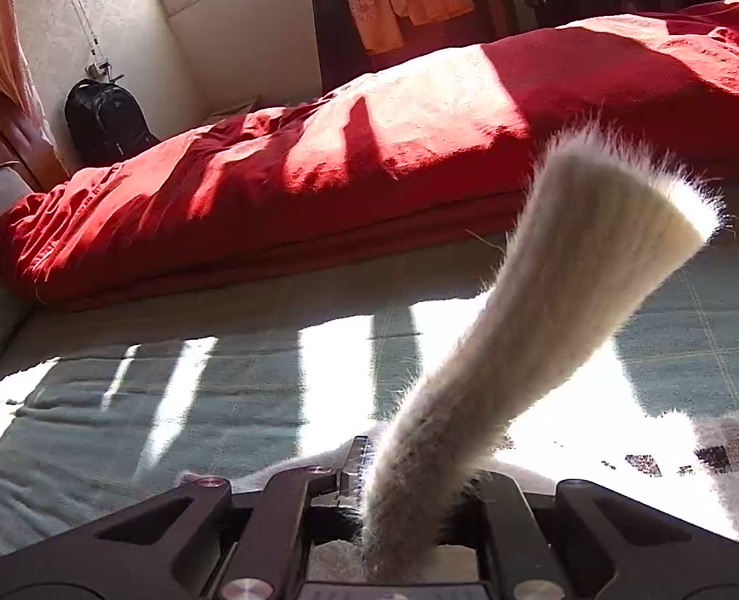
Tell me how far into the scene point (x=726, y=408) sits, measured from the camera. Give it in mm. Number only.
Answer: 300
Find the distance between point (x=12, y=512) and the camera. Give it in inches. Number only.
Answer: 19.2
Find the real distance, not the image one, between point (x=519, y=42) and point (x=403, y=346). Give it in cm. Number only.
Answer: 61.1
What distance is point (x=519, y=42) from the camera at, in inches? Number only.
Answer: 29.7
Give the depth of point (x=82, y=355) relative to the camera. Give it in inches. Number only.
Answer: 28.9
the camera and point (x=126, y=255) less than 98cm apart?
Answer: yes
